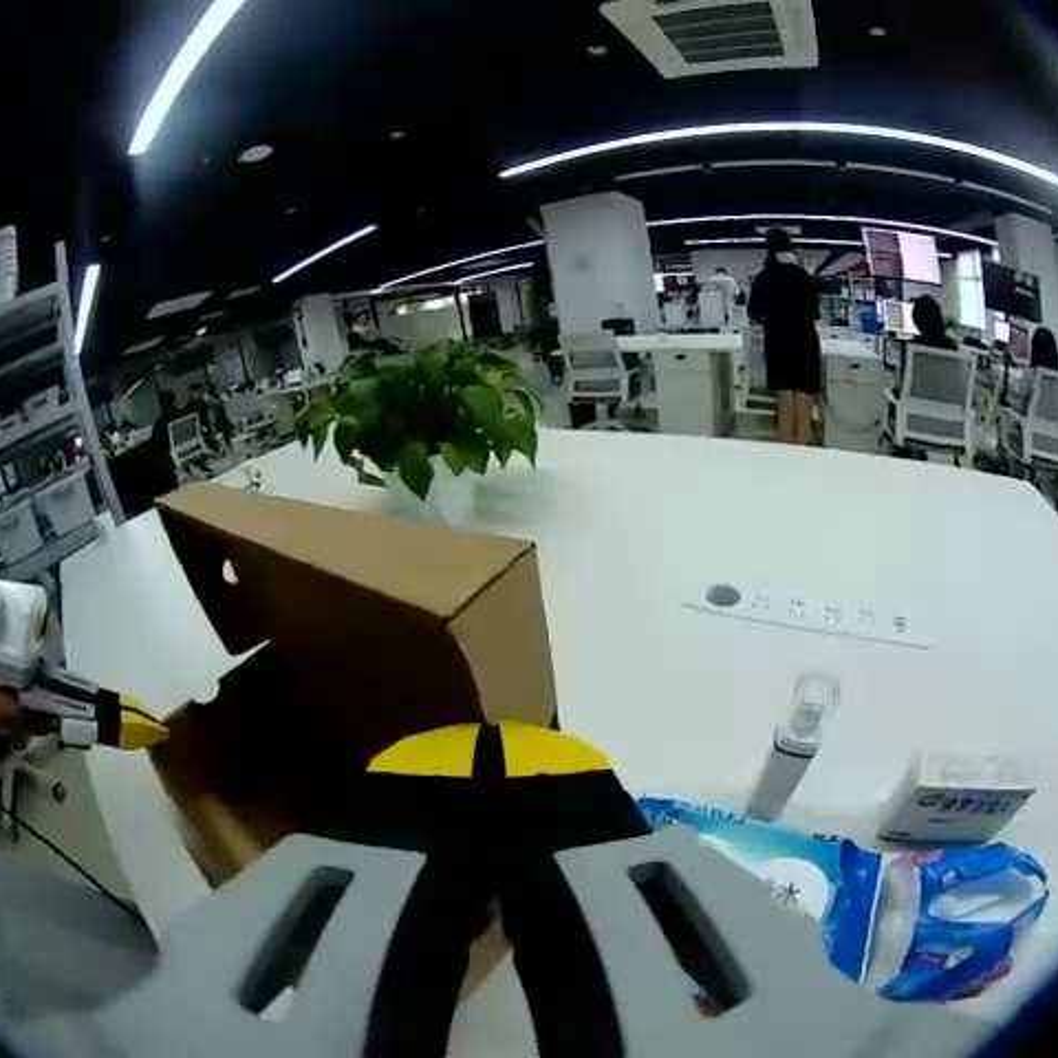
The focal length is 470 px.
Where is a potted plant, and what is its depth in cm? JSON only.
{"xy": [415, 419], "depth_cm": 62.1}
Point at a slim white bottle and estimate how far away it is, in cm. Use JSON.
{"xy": [818, 693], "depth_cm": 18.7}
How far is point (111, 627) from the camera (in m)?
0.61
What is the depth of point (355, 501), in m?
0.94
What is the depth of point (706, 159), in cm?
329.8
